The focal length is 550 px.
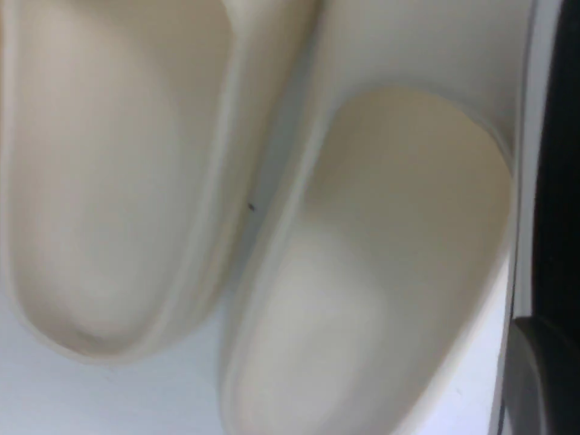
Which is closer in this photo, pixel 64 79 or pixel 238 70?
pixel 238 70

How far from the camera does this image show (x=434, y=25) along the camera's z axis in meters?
0.159

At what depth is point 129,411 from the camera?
10.43 inches

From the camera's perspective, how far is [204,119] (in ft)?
0.751

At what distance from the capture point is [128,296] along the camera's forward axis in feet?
0.779

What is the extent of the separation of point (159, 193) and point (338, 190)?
0.249 ft

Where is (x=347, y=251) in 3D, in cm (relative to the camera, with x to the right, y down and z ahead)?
(2.4, 1.4, 22.5)

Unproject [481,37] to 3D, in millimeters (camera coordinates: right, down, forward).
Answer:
(56, -53, 160)

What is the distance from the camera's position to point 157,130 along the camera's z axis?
231 millimetres

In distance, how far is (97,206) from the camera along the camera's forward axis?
0.234m

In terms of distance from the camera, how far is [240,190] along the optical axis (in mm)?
220

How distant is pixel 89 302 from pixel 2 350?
65mm

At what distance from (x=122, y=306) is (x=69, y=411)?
2.74 inches

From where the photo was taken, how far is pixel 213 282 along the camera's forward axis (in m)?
0.237

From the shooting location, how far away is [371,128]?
0.205m

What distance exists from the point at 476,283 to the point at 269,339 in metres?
0.087

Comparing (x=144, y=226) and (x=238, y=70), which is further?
(x=144, y=226)

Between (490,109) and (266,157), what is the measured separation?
0.341 ft

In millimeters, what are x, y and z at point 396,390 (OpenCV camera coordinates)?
(46, 74, 232)

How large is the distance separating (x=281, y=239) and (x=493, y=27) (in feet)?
0.339

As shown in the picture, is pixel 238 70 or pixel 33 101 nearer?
pixel 238 70
